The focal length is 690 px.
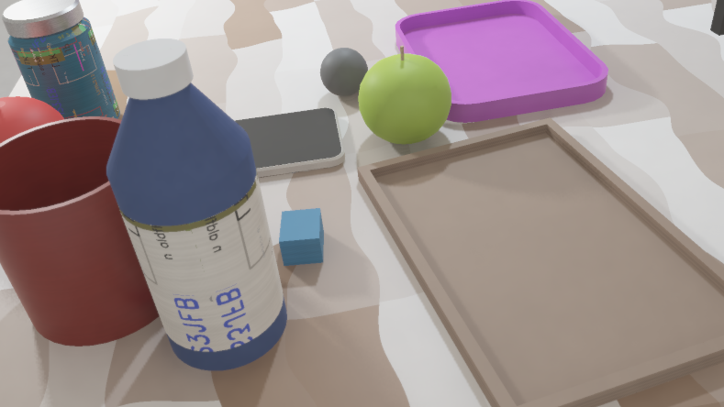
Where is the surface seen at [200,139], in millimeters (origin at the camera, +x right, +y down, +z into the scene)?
(-68, -27, 287)

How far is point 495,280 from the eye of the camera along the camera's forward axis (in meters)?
0.382

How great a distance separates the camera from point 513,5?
66.8cm

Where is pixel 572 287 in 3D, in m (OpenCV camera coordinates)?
(0.114, 0.045, 0.373)

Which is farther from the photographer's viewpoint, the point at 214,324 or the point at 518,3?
the point at 518,3

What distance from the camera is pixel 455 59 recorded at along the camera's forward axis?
60.5cm

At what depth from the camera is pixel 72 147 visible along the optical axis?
0.397 meters

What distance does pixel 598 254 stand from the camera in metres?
0.392

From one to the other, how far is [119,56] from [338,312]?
17.7cm

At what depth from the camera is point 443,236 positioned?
16.36 inches

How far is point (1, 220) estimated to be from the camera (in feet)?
1.056

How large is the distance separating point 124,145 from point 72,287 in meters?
0.101

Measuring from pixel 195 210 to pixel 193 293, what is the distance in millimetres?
48

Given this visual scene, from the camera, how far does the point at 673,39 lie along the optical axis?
1.982ft

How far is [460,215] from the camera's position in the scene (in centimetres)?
43.0

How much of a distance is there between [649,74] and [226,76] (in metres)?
0.363

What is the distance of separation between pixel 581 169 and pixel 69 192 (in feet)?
1.069

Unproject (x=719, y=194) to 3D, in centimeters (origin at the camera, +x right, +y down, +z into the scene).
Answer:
(22.2, -0.5, 43.0)

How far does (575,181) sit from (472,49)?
21.4 centimetres
